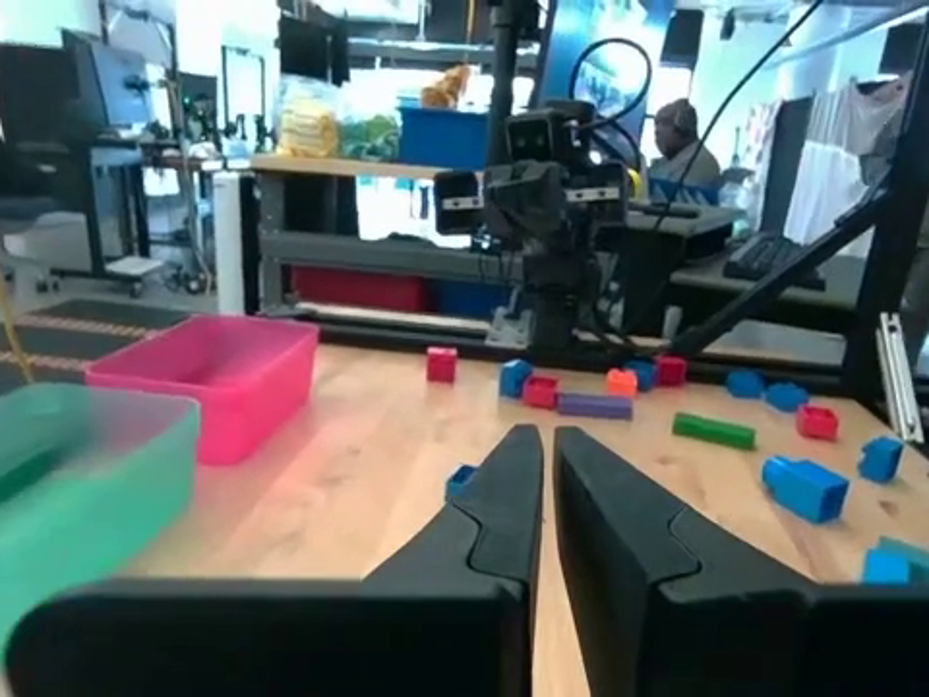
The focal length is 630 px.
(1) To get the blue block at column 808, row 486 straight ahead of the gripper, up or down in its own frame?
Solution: down
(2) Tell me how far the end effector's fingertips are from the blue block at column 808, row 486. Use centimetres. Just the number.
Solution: 42.8
